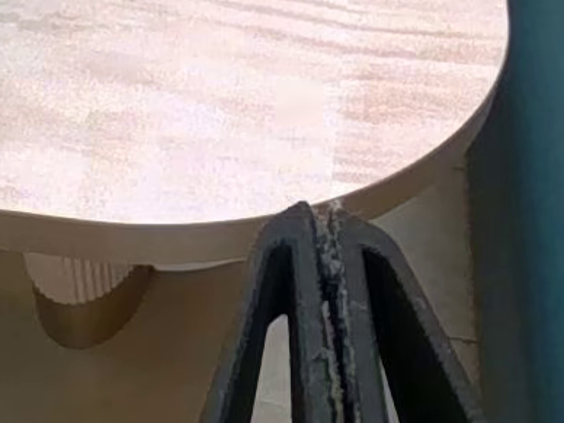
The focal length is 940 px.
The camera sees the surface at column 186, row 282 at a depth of 47 in.
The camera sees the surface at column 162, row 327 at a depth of 44 in.
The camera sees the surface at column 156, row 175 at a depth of 13 in.
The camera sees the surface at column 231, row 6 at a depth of 16 in.
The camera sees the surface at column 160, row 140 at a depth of 13 in.
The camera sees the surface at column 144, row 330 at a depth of 44 in.
